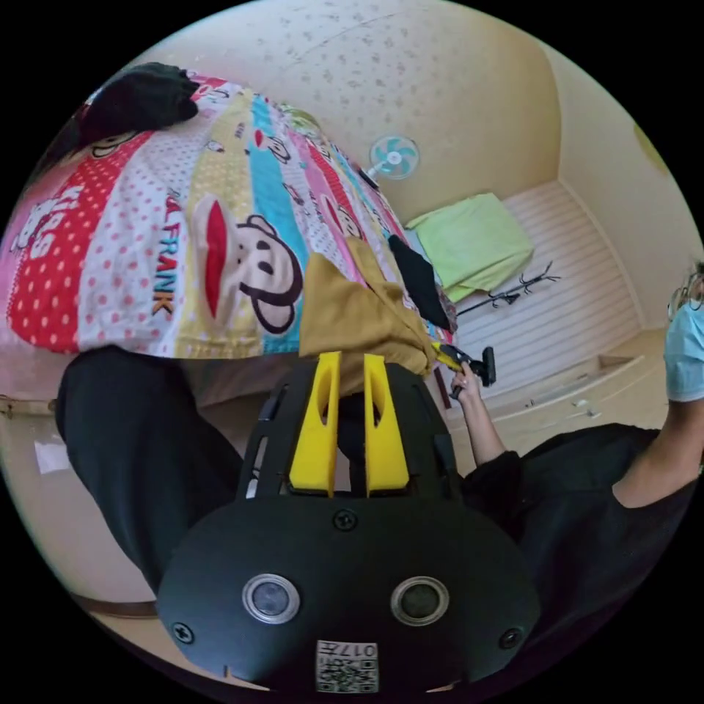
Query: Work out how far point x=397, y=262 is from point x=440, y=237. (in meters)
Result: It's about 1.63 meters.
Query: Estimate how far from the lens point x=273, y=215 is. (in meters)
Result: Roughly 0.29 meters.
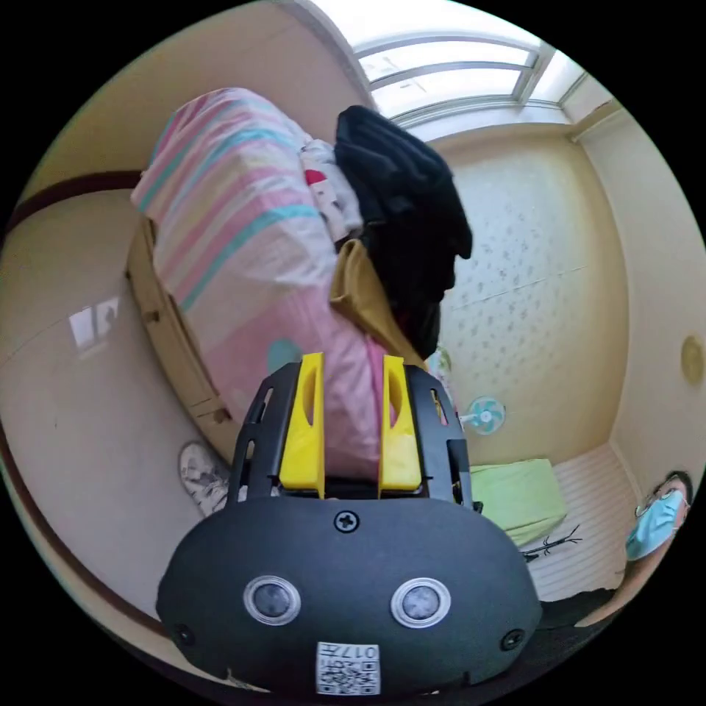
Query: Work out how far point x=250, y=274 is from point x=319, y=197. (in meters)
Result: It's about 0.15 meters.
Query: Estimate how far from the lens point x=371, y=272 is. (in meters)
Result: Roughly 0.29 meters.
